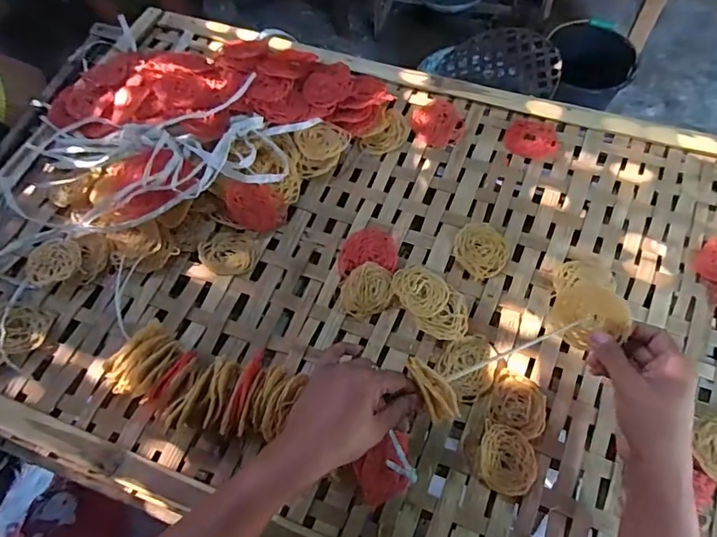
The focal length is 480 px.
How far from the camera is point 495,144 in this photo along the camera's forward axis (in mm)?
624

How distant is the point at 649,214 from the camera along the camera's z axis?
0.565 meters

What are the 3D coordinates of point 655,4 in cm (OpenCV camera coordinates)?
(96.0, -85.3, 154.8)

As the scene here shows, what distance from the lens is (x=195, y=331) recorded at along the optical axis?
21.55 inches

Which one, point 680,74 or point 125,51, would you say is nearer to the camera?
point 125,51

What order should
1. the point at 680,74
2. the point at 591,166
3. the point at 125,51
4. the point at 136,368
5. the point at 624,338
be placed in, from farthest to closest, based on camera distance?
the point at 680,74 → the point at 125,51 → the point at 591,166 → the point at 136,368 → the point at 624,338

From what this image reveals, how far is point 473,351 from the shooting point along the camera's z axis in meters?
0.512

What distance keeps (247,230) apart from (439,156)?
0.263 meters

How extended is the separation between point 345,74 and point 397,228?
24.0 centimetres

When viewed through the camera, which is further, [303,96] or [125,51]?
[125,51]

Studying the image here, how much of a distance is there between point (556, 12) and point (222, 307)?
1.818 m

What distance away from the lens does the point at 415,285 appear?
54.1 cm

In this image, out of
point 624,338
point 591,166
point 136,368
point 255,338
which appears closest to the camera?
point 624,338

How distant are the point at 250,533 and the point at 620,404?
317mm

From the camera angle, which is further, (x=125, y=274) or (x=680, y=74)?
(x=680, y=74)

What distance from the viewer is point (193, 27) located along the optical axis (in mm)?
754

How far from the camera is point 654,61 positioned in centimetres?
198.2

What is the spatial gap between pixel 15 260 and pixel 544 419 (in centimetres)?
62.8

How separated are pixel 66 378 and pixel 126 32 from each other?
0.523 meters

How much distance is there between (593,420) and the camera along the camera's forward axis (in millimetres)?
473

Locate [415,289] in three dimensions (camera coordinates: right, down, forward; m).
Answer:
(0.064, 0.024, 0.539)

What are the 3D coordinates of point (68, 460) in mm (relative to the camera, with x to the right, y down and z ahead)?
(-291, 194, 488)

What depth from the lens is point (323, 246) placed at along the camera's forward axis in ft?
1.925
